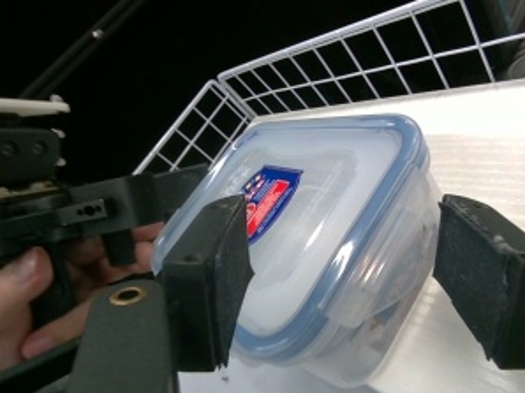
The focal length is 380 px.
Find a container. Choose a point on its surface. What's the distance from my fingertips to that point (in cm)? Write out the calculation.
Where the fingertips would meet: pixel (352, 233), depth ≈ 11.2 cm
Container: pixel (332, 177), depth ≈ 14.2 cm
Ahead = object depth - fingertip depth = 14.2 - 11.2 = 3.0 cm
Right of the fingertips ≈ -0.5 cm
Down from the fingertips ≈ -1.9 cm
Distance = √(ahead² + right² + down²) = √(3.0² + (-0.5)² + (-1.9)²) = 3.6 cm
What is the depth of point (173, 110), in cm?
112.6
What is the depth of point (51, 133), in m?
0.226
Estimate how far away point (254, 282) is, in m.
0.122
